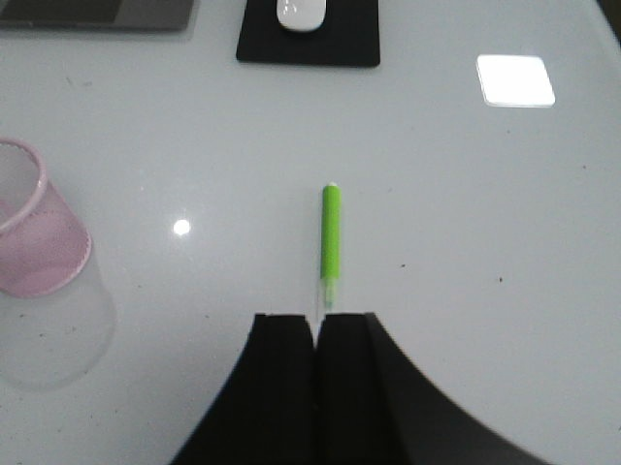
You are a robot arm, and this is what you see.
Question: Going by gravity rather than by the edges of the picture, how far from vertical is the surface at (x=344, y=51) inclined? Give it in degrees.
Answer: 89

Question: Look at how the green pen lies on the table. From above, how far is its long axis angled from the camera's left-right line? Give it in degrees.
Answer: 89

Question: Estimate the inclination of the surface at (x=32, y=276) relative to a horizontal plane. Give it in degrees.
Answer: 90

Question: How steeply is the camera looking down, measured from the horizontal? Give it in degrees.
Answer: 60

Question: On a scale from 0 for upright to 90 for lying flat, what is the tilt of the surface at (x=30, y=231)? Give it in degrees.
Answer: 6

